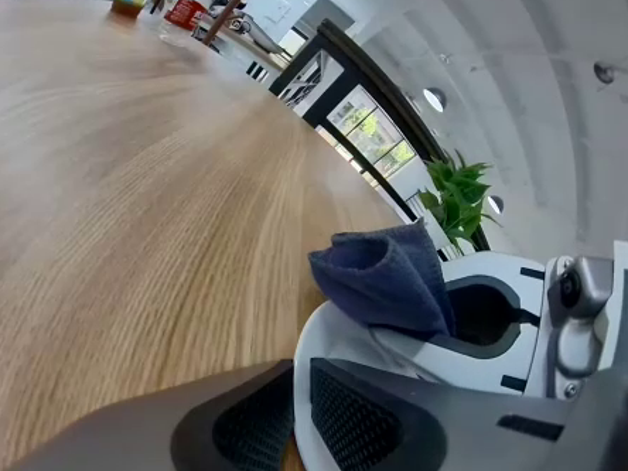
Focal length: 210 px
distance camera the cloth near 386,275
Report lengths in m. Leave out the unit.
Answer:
0.090
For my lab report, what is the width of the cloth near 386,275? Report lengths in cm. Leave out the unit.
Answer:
6.7
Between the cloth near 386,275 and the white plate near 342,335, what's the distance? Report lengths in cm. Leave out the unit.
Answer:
7.0
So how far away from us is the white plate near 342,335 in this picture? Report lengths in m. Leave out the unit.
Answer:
0.142
